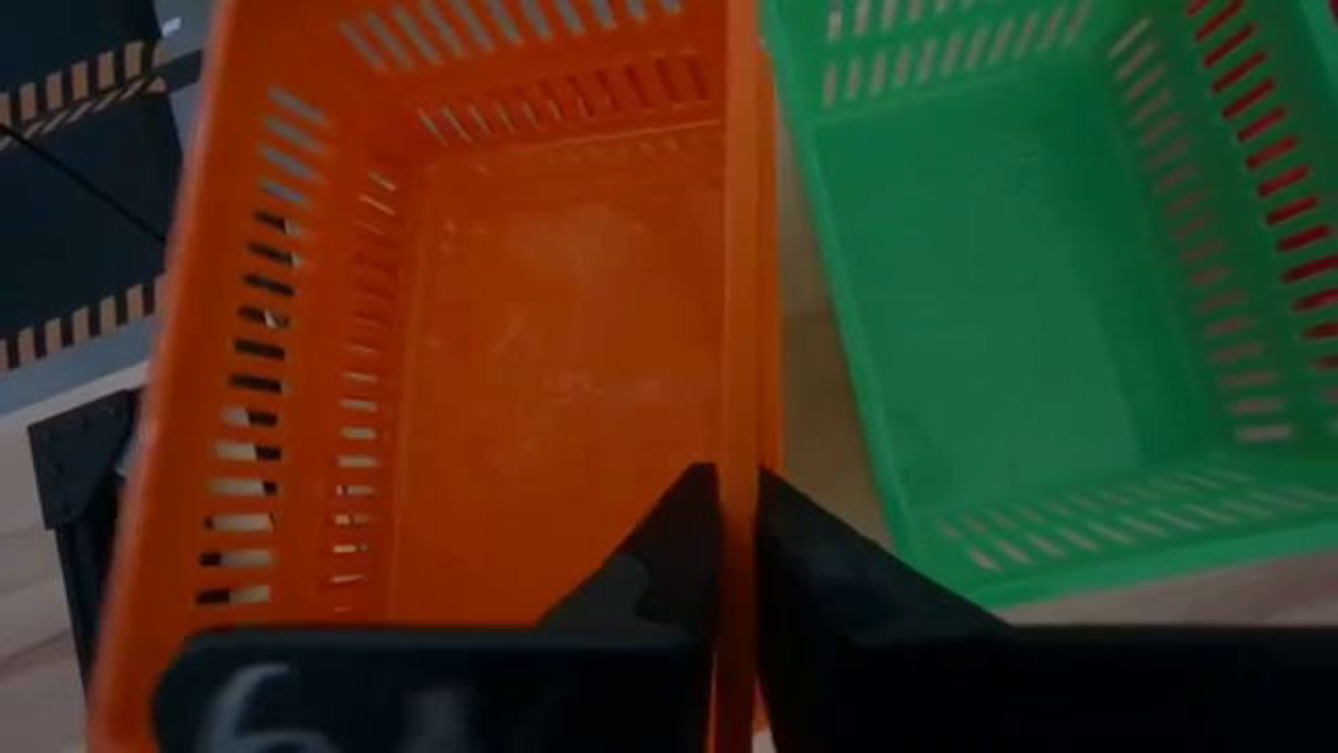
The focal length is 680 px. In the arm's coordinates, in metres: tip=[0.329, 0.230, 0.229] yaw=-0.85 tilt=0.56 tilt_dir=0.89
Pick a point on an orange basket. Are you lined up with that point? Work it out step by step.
Orange basket: pixel (467, 346)
Where the gripper would land: (745, 515)
Offset right in the picture: about -0.082 m
Offset up in the picture: about 0.049 m
Picture right, in the arm's axes = (cos(yaw), sin(yaw)) = (cos(-0.85), sin(-0.85)) = (0.660, -0.751)
Picture up, in the arm's axes = (-sin(yaw), cos(yaw)) = (0.751, 0.660)
Move = offset right * picture right + offset up * picture up = -0.082 * (0.660, -0.751) + 0.049 * (0.751, 0.660) = (-0.017, 0.094) m
Target = tip + move = (0.329, 0.230) + (-0.017, 0.094) = (0.312, 0.324) m
Length of the move = sqrt((-0.017)^2 + 0.094^2) = 0.096 m
Lined up (within 0.02 m)? 0.096 >= 0.02, so no
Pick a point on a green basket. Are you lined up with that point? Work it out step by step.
Green basket: pixel (1071, 149)
Where the gripper would land: (745, 515)
Offset right in the picture: about 0.166 m
Offset up in the picture: about 0.178 m
Picture right, in the arm's axes = (cos(yaw), sin(yaw)) = (cos(-0.85), sin(-0.85)) = (0.660, -0.751)
Picture up, in the arm's axes = (-sin(yaw), cos(yaw)) = (0.751, 0.660)
Move = offset right * picture right + offset up * picture up = 0.166 * (0.660, -0.751) + 0.178 * (0.751, 0.660) = (0.243, -0.007) m
Target = tip + move = (0.329, 0.230) + (0.243, -0.007) = (0.572, 0.223) m
Length of the move = sqrt(0.243^2 + (-0.007)^2) = 0.243 m
Lined up (within 0.02 m)? 0.243 >= 0.02, so no
